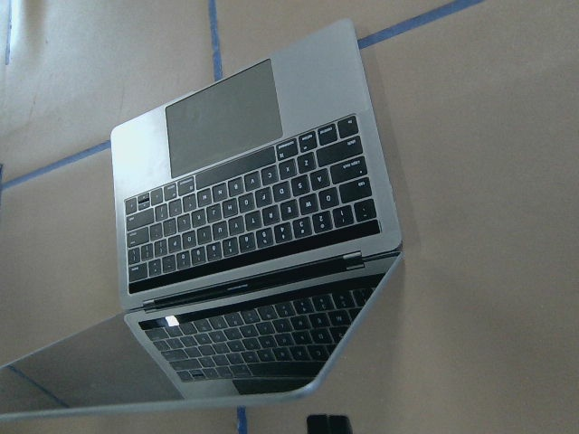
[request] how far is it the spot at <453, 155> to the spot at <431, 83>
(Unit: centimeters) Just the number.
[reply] 6.5
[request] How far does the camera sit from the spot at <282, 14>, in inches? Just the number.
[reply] 16.6
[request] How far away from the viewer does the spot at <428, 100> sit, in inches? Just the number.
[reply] 13.3
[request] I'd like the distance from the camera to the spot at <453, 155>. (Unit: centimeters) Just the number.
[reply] 32.1
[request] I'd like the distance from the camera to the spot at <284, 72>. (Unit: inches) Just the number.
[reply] 15.7
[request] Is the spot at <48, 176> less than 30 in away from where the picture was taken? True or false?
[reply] true
